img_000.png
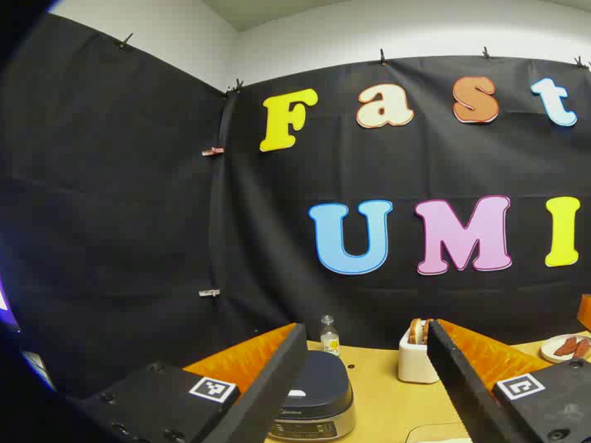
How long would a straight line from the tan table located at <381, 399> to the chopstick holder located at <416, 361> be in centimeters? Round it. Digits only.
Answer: 16
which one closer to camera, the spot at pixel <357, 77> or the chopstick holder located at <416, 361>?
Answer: chopstick holder located at <416, 361>
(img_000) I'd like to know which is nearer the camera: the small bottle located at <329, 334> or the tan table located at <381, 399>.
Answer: tan table
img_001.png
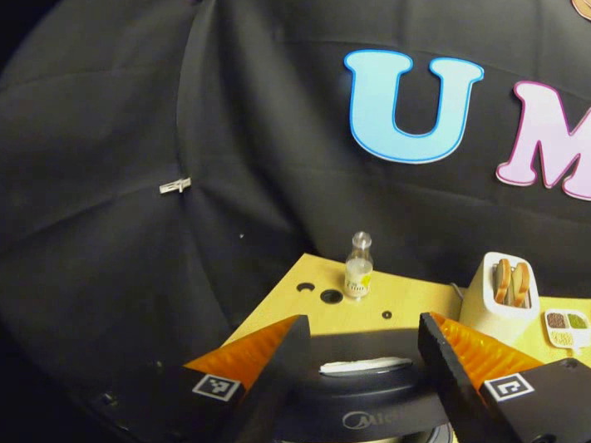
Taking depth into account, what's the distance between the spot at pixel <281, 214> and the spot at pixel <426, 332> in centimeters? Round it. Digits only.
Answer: 72
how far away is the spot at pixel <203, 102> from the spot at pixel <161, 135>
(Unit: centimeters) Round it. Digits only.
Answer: 18
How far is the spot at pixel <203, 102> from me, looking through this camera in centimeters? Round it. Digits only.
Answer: 73
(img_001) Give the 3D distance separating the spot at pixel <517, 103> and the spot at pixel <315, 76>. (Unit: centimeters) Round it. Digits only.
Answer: 51
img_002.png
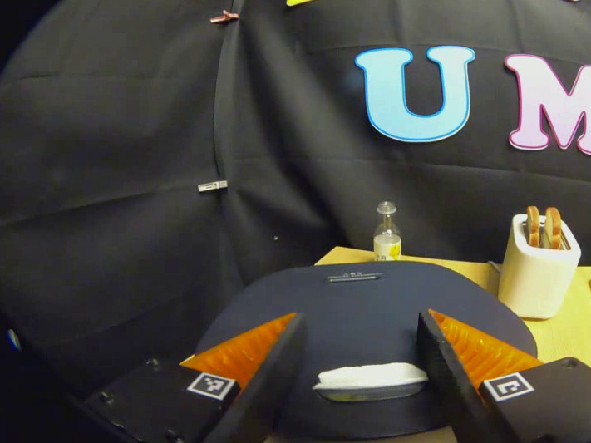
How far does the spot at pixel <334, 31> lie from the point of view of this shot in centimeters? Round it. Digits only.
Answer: 62
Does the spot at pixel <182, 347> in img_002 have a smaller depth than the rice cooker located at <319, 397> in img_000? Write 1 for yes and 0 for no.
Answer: 0
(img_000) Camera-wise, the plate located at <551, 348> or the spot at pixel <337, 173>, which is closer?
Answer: plate located at <551, 348>
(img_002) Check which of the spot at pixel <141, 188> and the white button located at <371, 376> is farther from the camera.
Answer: spot at pixel <141, 188>
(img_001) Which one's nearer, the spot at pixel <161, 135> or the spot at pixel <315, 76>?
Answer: spot at pixel <315, 76>
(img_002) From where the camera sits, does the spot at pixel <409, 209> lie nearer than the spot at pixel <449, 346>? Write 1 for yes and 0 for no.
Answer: 0
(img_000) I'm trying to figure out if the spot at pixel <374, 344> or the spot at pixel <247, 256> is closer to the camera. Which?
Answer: spot at pixel <374, 344>
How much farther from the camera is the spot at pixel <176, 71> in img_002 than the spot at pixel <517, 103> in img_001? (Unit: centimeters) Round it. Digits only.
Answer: 28
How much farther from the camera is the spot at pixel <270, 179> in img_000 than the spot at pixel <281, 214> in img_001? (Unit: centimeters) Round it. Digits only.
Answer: 38
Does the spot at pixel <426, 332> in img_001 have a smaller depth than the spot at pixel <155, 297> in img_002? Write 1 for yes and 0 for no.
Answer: 1
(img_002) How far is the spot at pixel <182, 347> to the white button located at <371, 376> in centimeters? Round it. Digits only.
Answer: 86
